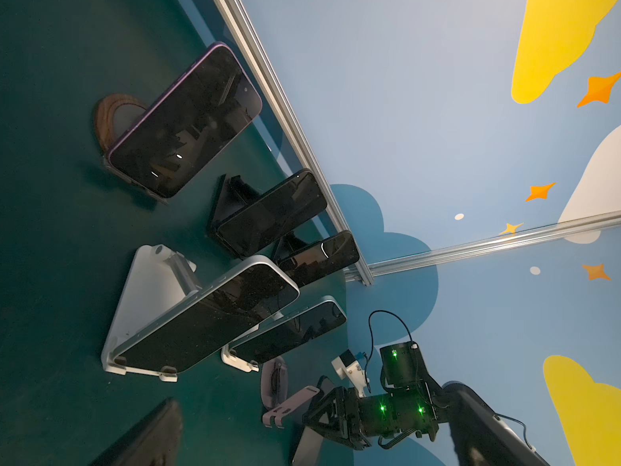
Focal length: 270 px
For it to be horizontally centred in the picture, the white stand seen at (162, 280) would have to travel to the right.
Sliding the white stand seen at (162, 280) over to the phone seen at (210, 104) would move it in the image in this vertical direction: up.
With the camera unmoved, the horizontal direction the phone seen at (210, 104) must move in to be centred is right.
